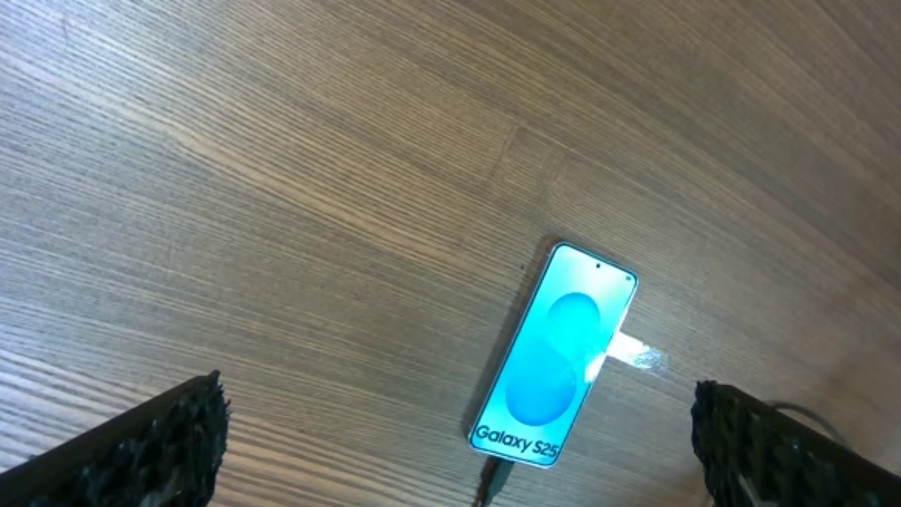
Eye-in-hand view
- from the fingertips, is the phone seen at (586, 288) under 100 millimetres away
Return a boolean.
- False
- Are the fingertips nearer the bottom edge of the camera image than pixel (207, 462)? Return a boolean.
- False
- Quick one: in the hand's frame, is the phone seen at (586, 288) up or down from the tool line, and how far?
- 107 millimetres down
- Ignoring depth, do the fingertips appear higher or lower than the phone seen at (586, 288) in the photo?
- Lower
